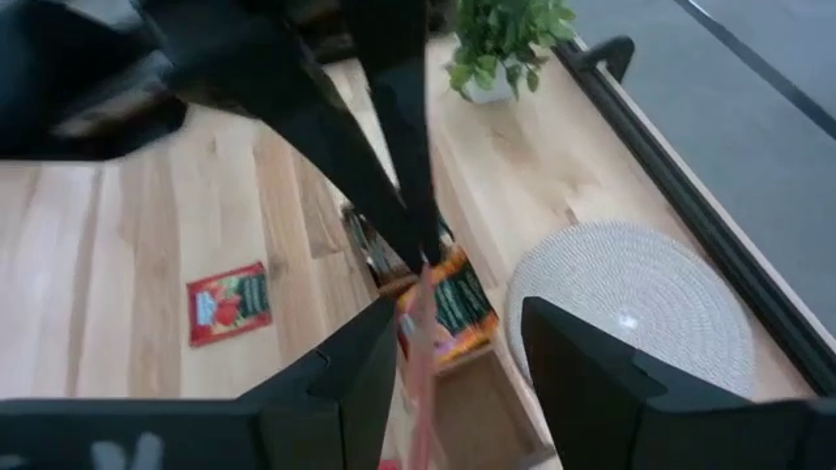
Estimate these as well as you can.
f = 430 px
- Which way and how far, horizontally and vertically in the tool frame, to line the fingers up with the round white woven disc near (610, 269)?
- right 163 millimeters, down 105 millimeters
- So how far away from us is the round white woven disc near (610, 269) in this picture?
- roughly 383 millimeters
